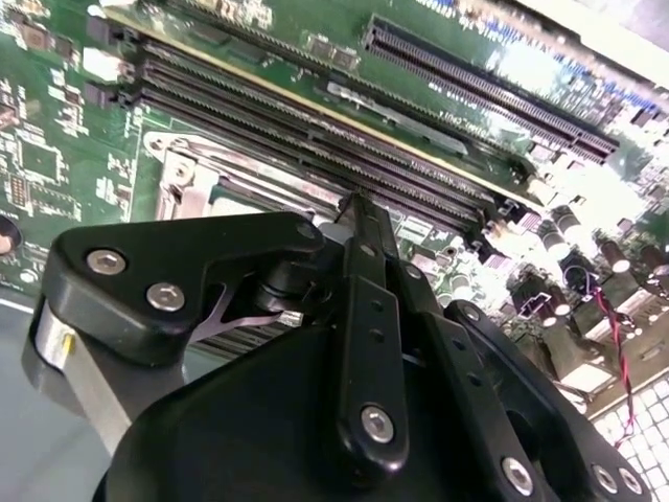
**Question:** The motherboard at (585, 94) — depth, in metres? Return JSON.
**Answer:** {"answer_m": 0.135}

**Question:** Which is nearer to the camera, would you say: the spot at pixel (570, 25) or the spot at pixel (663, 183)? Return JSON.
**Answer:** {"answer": "spot at pixel (570, 25)"}

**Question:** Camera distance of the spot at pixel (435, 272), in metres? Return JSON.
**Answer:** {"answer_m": 0.184}

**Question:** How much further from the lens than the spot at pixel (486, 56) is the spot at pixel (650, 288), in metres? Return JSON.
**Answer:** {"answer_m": 0.034}

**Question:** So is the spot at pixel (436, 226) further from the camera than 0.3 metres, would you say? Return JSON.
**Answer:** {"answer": false}

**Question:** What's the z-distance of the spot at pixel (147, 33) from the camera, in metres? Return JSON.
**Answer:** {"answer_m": 0.112}

